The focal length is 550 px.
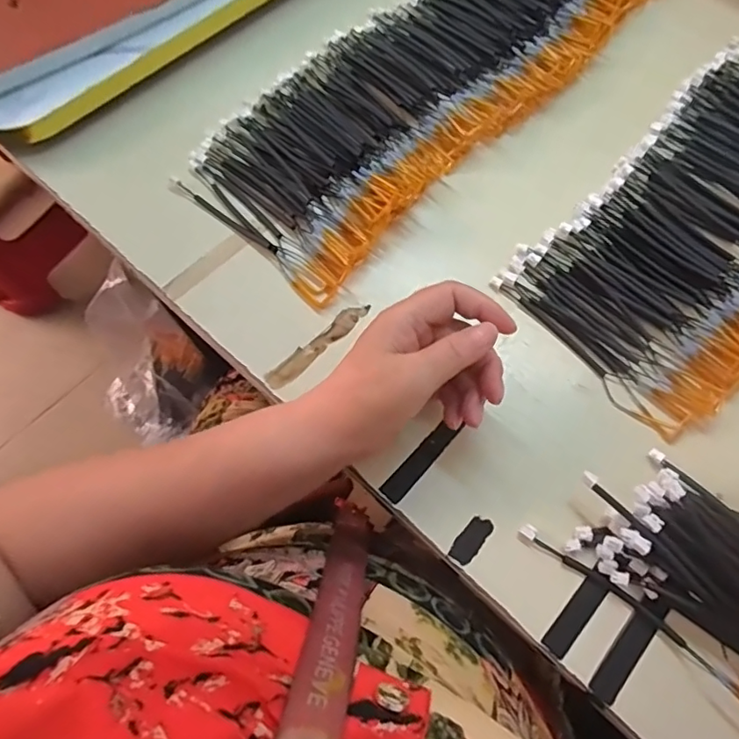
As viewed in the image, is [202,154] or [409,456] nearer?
[409,456]

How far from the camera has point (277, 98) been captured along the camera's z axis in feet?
1.504

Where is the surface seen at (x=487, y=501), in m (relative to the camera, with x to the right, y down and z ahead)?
(0.076, 0.083, 0.342)

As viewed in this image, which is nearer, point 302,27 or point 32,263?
point 302,27

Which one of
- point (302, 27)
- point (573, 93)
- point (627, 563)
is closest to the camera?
point (627, 563)

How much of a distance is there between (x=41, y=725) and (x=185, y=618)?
0.053 meters

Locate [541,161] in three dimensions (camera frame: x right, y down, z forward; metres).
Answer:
(0.158, -0.190, 0.480)

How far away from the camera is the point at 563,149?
0.484m

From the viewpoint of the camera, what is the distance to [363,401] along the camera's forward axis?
29.4 centimetres

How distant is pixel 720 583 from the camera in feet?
0.956

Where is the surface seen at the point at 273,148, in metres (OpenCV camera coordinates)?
(-0.072, -0.172, 0.429)

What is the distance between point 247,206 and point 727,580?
15.88 inches

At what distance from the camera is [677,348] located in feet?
1.195

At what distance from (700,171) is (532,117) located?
0.148 m

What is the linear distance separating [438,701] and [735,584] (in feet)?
0.592

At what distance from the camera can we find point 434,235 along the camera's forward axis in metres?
0.450

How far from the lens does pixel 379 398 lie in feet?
0.963

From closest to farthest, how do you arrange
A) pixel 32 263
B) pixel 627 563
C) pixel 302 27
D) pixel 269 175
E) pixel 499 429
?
pixel 627 563
pixel 499 429
pixel 269 175
pixel 302 27
pixel 32 263

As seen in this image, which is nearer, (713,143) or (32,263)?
(713,143)

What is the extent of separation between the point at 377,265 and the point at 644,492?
0.804 ft

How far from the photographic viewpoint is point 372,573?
330 millimetres

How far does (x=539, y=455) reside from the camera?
352 mm

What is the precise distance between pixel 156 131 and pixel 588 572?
51.0cm
